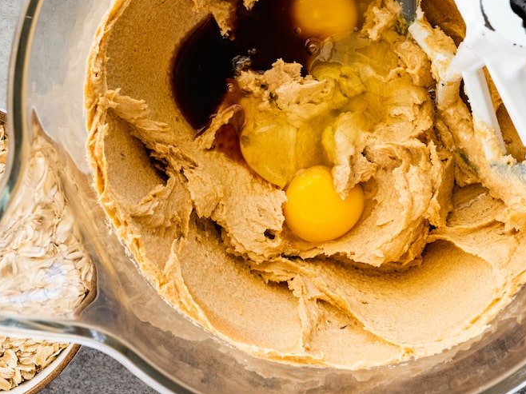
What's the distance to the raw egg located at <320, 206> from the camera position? around 58.1 centimetres
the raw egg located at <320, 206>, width around 3.9 centimetres
